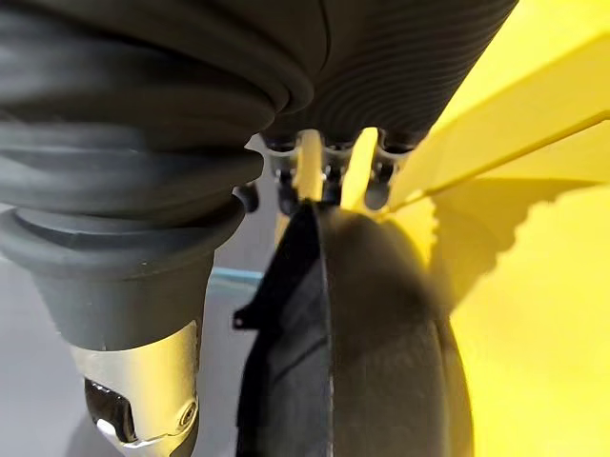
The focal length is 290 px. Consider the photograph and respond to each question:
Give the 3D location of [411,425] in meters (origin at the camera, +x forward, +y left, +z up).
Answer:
(0.143, -0.056, -0.092)

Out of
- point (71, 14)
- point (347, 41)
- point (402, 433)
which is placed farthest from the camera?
point (402, 433)

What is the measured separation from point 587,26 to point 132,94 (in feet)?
0.777

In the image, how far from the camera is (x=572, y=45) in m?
0.160

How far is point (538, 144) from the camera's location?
0.178 meters

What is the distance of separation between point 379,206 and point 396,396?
101mm

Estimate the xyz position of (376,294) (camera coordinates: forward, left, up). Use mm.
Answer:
(154, -42, -29)

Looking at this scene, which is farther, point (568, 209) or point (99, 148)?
point (568, 209)

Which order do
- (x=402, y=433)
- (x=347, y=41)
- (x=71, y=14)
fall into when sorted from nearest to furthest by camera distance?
(x=71, y=14)
(x=347, y=41)
(x=402, y=433)

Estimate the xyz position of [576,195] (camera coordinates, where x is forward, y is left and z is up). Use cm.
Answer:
(15.6, -15.3, 2.5)

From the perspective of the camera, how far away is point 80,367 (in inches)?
3.06

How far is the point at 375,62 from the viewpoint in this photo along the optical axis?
0.068 metres

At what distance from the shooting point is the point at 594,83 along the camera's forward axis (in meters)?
0.151

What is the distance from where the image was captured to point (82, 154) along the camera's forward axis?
1.87 inches

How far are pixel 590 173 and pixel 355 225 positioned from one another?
126 mm

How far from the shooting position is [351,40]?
0.200 ft

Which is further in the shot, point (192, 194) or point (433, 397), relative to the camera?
point (433, 397)

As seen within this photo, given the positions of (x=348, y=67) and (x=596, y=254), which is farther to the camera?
(x=596, y=254)

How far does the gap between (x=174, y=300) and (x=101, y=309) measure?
16 mm

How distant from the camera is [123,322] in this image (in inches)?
2.74

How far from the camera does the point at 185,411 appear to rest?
104 millimetres

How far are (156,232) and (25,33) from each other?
0.117 feet
